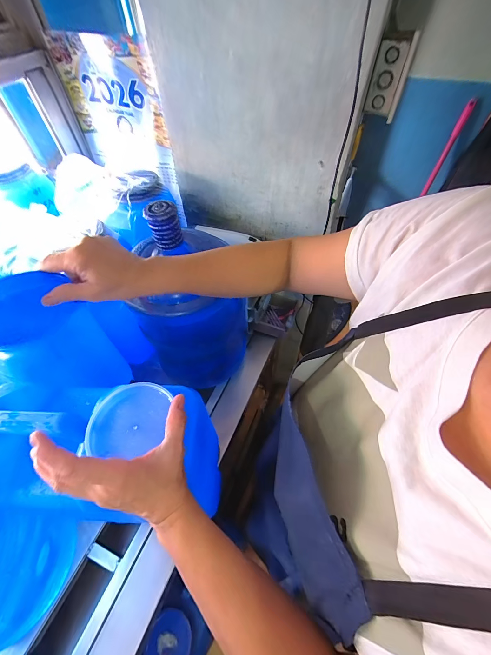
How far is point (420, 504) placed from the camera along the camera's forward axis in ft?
0.55

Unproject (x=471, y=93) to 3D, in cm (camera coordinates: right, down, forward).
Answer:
(110.6, -114.5, 134.3)

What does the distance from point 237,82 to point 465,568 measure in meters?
0.74

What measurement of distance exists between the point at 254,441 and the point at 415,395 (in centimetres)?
132.0

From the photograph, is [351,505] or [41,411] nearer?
[351,505]

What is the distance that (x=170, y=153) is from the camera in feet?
2.46

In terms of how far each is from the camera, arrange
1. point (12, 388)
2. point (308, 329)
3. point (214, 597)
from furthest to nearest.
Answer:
point (308, 329), point (12, 388), point (214, 597)

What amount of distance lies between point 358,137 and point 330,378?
56.4 centimetres

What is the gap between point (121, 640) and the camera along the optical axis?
53.2cm

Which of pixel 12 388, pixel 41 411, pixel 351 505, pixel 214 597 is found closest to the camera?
pixel 351 505

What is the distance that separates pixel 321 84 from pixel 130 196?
45.1 centimetres

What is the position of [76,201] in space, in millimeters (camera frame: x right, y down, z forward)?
(-447, -332, 725)

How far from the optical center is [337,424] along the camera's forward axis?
268mm

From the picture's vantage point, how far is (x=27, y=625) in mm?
517

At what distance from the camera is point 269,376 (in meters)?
1.57

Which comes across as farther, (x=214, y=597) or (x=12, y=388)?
(x=12, y=388)

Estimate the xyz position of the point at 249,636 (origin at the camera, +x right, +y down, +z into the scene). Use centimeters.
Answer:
(0.4, 25.3, 22.5)

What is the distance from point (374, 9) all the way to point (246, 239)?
0.46 metres

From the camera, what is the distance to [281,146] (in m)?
0.62

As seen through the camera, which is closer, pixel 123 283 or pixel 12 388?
pixel 123 283

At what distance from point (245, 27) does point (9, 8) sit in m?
0.61

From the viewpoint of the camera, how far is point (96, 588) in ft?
1.98

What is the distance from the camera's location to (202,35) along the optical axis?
0.50m
